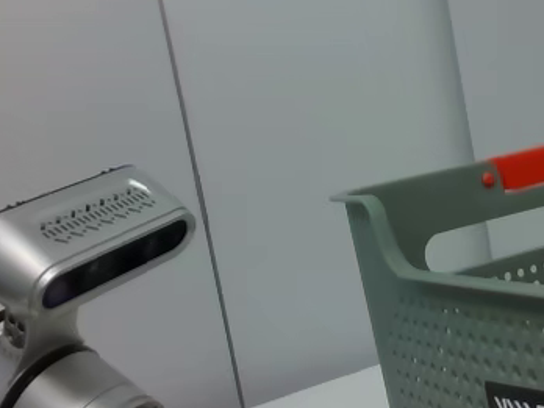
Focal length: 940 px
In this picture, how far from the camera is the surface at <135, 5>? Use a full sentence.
Relative to the camera, the surface at <135, 5> sits at a depth of 0.843 meters.

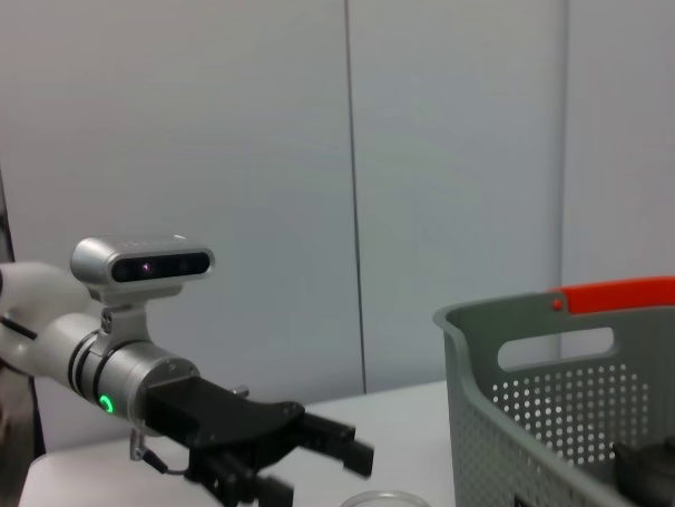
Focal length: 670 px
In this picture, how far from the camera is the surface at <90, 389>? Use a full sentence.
Relative to the camera, the surface at <90, 389> sits at a depth of 0.507 meters.

